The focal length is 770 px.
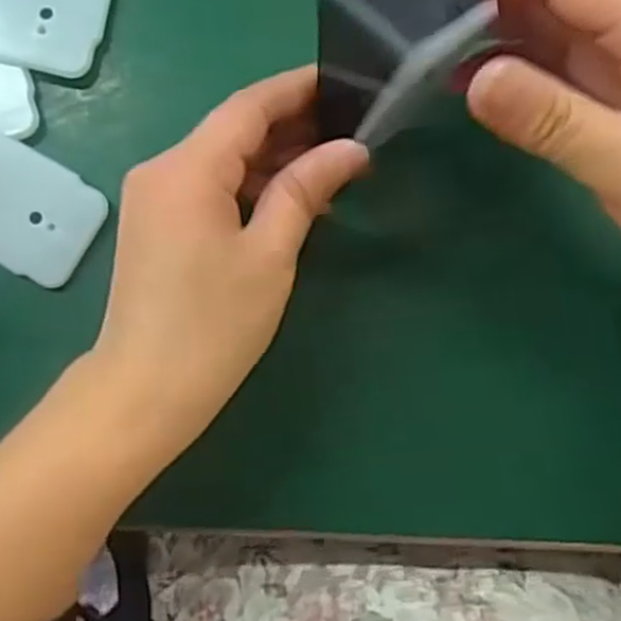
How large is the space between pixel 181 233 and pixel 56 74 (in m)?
0.120

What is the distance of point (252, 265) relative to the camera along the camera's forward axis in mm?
240

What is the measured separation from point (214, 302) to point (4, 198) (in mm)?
116

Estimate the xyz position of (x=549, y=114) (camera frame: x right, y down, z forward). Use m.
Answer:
(0.067, -0.055, 0.218)

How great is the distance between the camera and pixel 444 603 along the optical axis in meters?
0.345

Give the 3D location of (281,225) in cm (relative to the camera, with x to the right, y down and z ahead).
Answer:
(-1.0, -2.8, 24.5)

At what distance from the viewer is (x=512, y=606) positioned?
0.342 meters

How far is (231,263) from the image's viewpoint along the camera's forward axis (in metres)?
0.236

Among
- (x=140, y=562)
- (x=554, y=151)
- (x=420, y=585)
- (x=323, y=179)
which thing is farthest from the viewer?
(x=140, y=562)

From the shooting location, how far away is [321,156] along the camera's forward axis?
0.829 feet

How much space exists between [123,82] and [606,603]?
1.019 ft

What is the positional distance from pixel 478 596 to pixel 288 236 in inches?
7.67

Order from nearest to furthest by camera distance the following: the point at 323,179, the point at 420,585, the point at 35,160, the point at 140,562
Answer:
the point at 323,179
the point at 35,160
the point at 420,585
the point at 140,562

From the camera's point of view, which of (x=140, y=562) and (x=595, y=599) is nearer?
(x=595, y=599)

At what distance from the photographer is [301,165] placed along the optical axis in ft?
0.822

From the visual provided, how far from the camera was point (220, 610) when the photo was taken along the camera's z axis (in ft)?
1.184

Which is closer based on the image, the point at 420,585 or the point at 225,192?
the point at 225,192

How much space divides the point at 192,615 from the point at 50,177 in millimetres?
213

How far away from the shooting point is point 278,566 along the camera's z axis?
366 mm

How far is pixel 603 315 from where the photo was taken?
31.5 centimetres

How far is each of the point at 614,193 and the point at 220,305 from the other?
120mm

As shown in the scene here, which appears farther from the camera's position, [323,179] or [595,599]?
[595,599]

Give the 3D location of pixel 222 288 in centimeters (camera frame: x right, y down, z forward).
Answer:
(-2.7, -0.7, 23.5)
